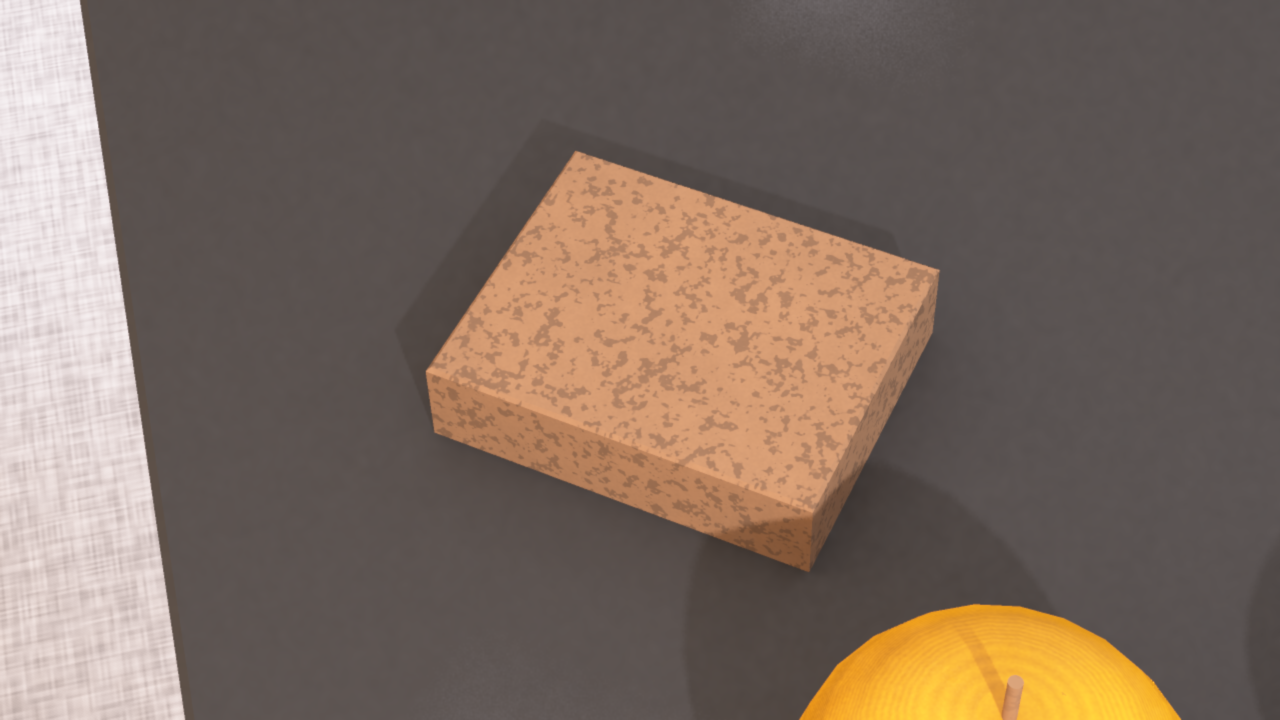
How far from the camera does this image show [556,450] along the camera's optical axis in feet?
1.570

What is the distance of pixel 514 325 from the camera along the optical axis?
48.5cm

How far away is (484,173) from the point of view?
1.781 ft

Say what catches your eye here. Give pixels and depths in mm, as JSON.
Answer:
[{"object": "box", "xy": [686, 357], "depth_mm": 479}]

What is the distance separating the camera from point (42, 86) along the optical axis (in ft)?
5.755

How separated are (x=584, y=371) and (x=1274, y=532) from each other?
0.142 metres

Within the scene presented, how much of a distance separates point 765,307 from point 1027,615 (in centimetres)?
11.3

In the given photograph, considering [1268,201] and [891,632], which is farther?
[1268,201]

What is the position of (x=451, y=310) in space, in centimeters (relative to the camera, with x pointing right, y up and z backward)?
(-4.1, 1.1, -51.7)

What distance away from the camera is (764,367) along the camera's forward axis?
1.563 feet

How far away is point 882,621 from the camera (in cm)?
46.3

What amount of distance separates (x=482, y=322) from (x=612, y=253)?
0.032 meters

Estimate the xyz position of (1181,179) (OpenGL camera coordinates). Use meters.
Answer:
(0.123, 0.041, -0.537)

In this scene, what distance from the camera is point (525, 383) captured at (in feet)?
1.559

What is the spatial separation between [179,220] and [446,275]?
0.064 metres

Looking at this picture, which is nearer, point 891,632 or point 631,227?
point 891,632

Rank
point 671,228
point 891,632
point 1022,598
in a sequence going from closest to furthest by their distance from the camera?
point 891,632
point 1022,598
point 671,228

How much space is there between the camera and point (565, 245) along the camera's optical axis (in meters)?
0.499
